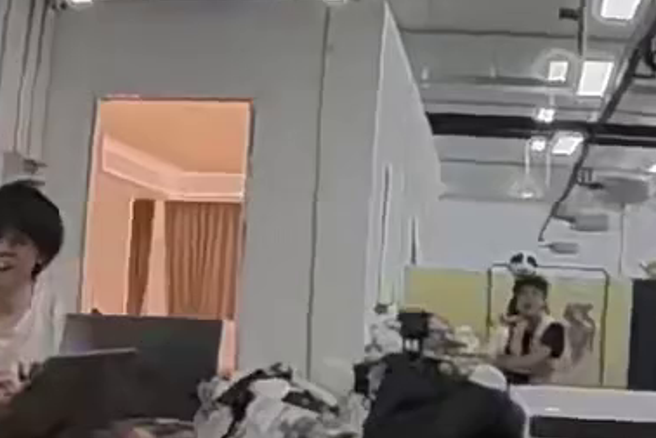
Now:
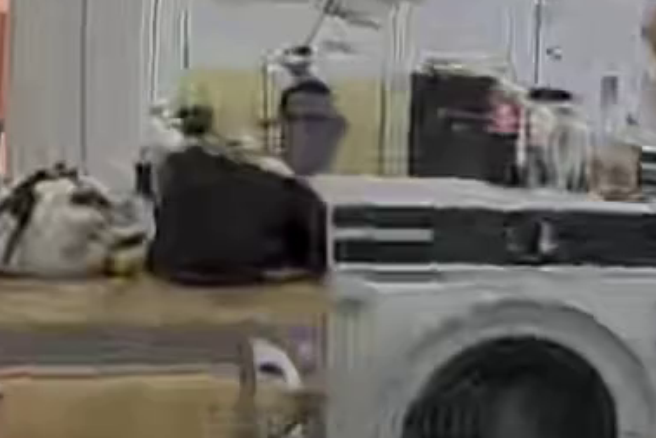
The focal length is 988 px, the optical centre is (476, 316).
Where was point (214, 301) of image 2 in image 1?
out of view
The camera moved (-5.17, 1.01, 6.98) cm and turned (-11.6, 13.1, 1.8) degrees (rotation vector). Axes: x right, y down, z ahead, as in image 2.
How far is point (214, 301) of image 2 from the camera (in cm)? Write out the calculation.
Same point in image 1: out of view, so can't triangulate
Depth ≈ 121.1 cm
